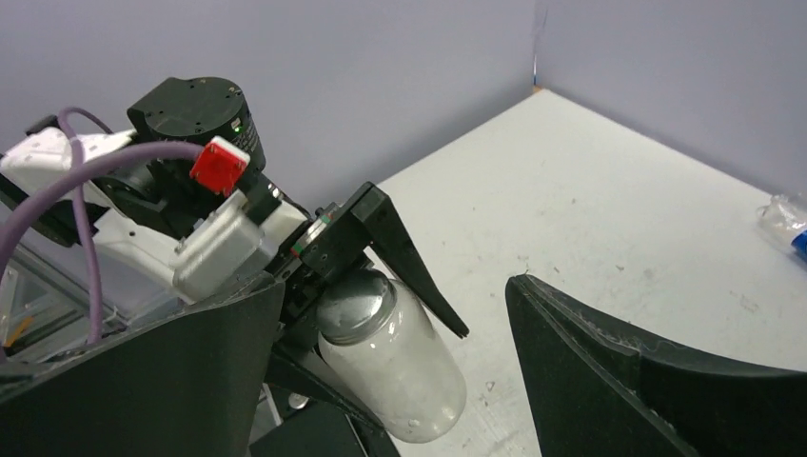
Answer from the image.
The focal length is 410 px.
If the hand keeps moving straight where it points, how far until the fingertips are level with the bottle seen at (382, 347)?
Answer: 21 mm
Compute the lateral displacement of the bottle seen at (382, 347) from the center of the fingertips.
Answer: left: 8 mm
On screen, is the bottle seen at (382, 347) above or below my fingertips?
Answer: below
